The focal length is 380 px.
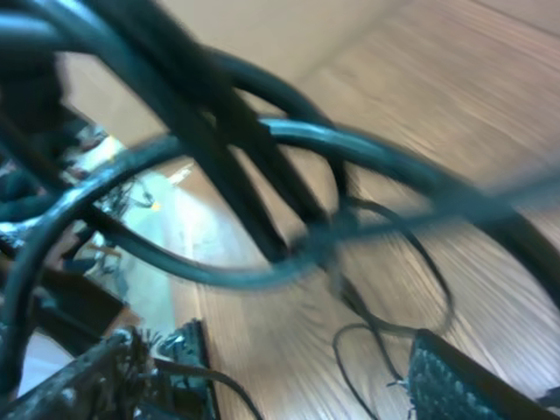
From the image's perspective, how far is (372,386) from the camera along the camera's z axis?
1.544 ft

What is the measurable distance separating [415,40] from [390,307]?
0.54 metres

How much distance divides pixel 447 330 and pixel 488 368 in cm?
5.7

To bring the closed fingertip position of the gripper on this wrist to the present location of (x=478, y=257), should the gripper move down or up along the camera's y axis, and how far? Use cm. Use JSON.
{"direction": "down", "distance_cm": 2.6}

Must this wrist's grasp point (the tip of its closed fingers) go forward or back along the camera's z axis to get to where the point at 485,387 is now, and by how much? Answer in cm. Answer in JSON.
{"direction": "back", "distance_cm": 3.1}

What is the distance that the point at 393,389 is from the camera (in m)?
0.46

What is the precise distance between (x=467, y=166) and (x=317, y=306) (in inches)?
11.92

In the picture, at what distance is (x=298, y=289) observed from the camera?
1.968 ft

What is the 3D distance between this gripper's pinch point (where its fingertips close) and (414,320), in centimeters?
43.8

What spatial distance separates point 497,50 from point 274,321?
58.3 cm

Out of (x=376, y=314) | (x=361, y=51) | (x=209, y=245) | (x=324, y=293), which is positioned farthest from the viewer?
(x=361, y=51)

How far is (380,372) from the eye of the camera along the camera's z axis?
1.554 feet

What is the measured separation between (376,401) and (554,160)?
38.8 centimetres

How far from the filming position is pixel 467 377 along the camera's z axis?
6.8cm

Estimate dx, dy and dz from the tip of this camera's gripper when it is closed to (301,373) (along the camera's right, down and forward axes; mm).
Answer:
(29, 194, 432)

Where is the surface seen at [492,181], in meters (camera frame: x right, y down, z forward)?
(0.296, -0.040, 0.520)

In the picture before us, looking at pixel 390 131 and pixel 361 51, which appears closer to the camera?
pixel 390 131

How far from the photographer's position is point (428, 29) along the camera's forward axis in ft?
2.44

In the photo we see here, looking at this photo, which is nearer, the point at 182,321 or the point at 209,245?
the point at 182,321

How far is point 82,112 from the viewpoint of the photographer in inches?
30.33

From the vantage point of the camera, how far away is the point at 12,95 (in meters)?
0.13

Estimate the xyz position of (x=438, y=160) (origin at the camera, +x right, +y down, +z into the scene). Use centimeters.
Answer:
(24.6, -7.7, 58.4)

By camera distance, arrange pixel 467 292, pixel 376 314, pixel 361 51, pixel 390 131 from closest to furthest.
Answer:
pixel 467 292 → pixel 376 314 → pixel 390 131 → pixel 361 51

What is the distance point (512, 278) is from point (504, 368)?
10.5cm

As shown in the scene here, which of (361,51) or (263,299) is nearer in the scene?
(263,299)

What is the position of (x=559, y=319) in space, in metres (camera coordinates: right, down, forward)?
(0.304, 0.119, 0.405)

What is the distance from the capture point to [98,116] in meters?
0.78
